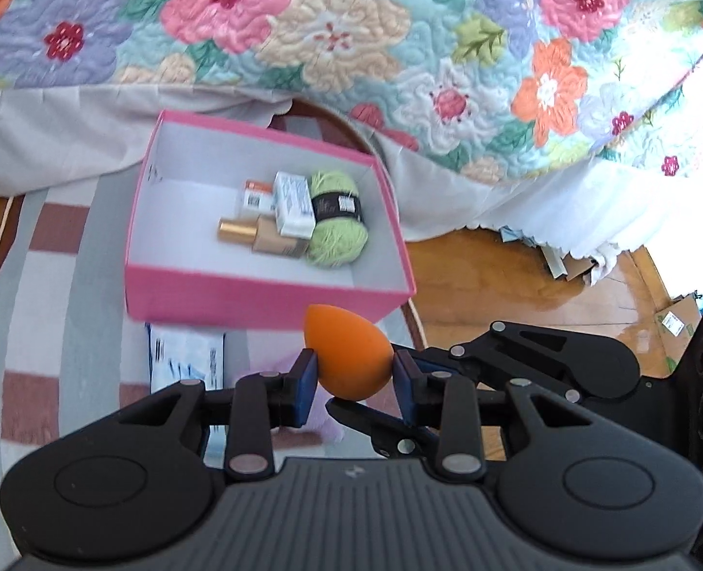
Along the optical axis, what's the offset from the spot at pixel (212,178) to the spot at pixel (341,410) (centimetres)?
approx. -27.7cm
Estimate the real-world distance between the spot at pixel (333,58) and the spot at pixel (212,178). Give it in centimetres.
approx. 21.8cm
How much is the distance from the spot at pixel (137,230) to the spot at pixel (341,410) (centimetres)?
approx. 26.5cm
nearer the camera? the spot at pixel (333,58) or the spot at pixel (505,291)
the spot at pixel (333,58)
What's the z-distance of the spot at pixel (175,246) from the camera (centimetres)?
approx. 38.1cm
